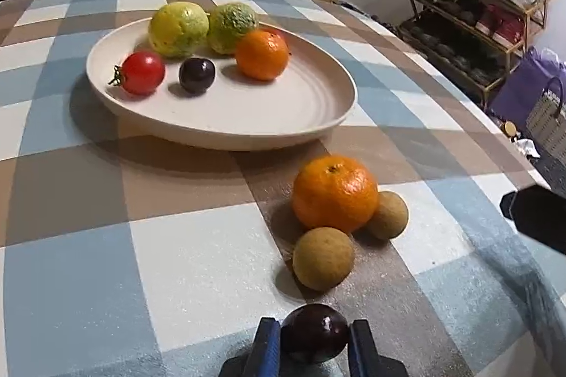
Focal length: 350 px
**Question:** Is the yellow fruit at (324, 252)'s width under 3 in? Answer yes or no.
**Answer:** Yes.

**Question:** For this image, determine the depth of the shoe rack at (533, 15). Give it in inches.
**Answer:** ~50.6 in.

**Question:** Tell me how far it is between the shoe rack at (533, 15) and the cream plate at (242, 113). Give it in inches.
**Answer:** ~75.1 in.

